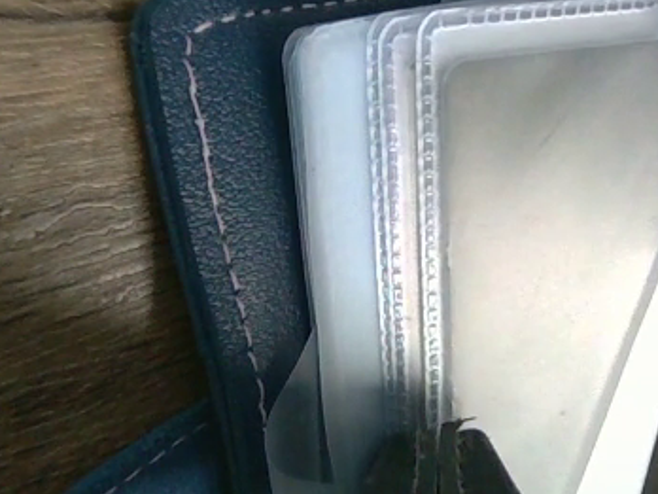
[INFO] the surface at x=590, y=299 camera range: 0.102 m
[INFO] the surface at x=651, y=88/the surface at x=16, y=205 farther from lens: the surface at x=651, y=88
[INFO] sensor-to-surface at x=439, y=133 distance: 0.082 m
[INFO] greater camera distance (the surface at x=551, y=449, the surface at x=201, y=46): the surface at x=551, y=449
[INFO] the surface at x=163, y=390 z-depth: 0.078 m
